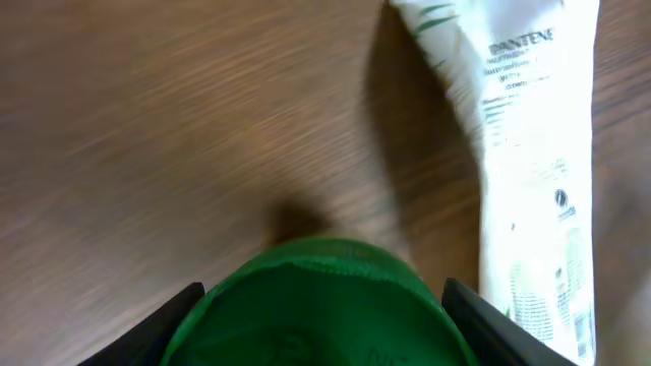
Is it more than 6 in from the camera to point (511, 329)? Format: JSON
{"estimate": false}

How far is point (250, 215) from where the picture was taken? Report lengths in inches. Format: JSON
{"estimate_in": 5.8}

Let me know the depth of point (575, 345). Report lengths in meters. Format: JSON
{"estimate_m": 0.140}

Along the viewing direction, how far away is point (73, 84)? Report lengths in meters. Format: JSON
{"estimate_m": 0.121}

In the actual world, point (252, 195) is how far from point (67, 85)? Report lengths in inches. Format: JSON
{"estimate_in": 3.1}

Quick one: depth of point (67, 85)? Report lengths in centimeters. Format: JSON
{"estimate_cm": 12.0}

